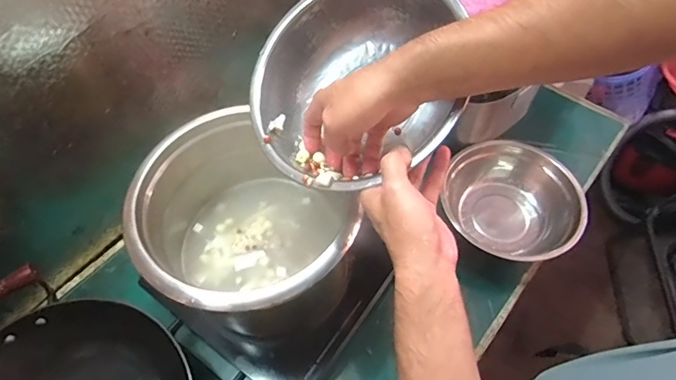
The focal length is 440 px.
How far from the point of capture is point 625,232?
6.106 ft

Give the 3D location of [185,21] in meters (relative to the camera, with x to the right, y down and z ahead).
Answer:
(-0.228, -0.251, 0.654)

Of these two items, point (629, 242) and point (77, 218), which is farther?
point (629, 242)

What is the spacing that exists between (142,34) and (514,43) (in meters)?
0.514

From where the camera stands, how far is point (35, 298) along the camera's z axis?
720mm

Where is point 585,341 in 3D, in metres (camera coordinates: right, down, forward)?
(0.887, 0.543, 1.573)

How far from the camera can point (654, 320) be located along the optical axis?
162.8cm

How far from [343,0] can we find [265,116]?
0.155 metres

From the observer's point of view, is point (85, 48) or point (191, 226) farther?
point (191, 226)

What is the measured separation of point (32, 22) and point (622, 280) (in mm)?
1963

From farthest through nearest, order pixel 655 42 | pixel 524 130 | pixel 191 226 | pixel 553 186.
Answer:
pixel 524 130 > pixel 553 186 > pixel 191 226 > pixel 655 42

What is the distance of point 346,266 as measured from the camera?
0.671m

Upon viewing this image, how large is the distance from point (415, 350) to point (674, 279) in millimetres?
1821

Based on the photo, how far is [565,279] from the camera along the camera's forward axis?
1.685 metres

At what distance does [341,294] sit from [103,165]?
43.8cm

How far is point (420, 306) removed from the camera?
0.346 meters

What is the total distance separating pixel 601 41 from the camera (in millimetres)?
289

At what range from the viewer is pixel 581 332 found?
5.209ft

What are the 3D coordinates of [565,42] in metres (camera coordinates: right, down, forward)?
(0.154, -0.100, 0.298)

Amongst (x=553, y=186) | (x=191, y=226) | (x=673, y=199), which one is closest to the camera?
(x=191, y=226)

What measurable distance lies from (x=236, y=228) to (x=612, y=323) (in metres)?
1.579

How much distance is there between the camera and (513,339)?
1.534 m

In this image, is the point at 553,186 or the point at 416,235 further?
the point at 553,186
